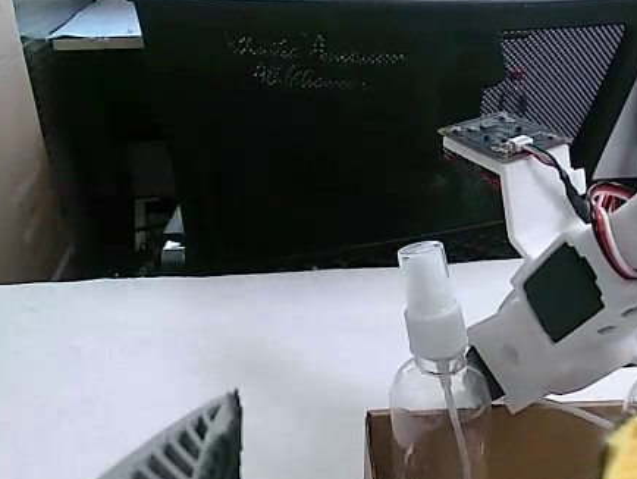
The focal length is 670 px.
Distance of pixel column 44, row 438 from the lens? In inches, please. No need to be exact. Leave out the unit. 15
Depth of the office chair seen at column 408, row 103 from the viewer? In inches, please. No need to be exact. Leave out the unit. 24
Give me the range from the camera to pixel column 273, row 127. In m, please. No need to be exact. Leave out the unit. 0.61
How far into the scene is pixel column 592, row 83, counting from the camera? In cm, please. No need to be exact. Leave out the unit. 62
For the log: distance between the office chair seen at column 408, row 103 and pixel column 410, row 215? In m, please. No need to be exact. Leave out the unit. 0.12
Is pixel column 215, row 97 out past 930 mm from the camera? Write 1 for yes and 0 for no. 0
